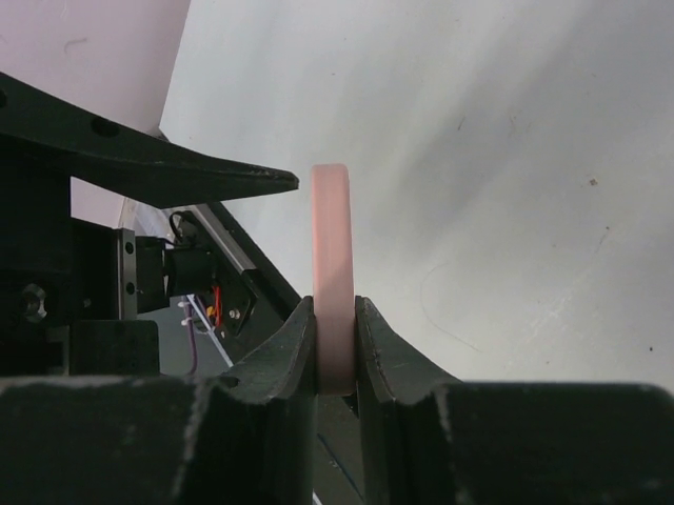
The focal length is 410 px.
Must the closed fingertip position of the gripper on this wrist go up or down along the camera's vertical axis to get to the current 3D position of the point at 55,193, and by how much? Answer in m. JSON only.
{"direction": "up", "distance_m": 0.041}

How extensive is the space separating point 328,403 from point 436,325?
0.527ft

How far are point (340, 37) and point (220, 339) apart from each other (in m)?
0.399

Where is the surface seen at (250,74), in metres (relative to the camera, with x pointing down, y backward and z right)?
(-0.218, -0.491, -0.110)

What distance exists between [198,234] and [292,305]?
0.620ft

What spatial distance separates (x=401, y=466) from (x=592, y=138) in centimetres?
27.4

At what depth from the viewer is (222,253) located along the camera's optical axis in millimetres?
532

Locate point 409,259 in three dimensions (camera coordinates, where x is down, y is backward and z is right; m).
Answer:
(0.003, -0.358, 0.058)

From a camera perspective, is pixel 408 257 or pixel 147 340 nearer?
pixel 147 340

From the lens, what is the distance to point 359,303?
0.428ft

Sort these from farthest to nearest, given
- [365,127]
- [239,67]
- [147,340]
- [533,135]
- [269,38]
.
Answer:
[239,67]
[269,38]
[365,127]
[533,135]
[147,340]

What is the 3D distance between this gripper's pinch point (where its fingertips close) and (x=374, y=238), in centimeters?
23.7

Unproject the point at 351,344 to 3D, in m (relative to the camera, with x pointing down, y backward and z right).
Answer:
(0.026, -0.120, 0.003)

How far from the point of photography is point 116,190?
17.9 centimetres

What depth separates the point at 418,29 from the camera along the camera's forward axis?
0.337 meters

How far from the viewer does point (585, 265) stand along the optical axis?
10.48 inches

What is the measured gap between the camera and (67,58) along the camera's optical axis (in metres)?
0.582

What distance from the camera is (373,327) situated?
10.7 cm

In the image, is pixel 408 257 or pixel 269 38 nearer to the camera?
pixel 408 257

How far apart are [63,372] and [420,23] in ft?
1.121

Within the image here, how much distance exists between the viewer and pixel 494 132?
30.1 cm

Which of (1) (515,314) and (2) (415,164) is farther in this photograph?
(2) (415,164)

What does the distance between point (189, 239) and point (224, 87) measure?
0.212 meters

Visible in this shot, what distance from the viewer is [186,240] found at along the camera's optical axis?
0.586 meters

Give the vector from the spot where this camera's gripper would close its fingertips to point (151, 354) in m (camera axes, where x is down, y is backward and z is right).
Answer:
(0.030, -0.046, -0.090)

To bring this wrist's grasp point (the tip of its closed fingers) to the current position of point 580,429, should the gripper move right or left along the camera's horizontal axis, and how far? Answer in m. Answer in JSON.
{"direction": "right", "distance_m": 0.020}

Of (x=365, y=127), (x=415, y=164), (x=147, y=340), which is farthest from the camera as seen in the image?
(x=365, y=127)
